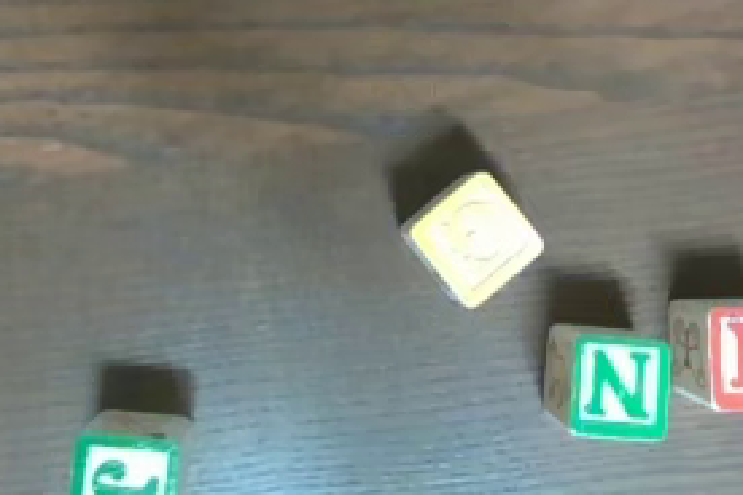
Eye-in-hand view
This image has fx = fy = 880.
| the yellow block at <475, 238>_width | 3.3 centimeters |
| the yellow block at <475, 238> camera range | 26.0 centimeters |
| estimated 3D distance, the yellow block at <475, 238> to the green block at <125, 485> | 12.3 centimeters |
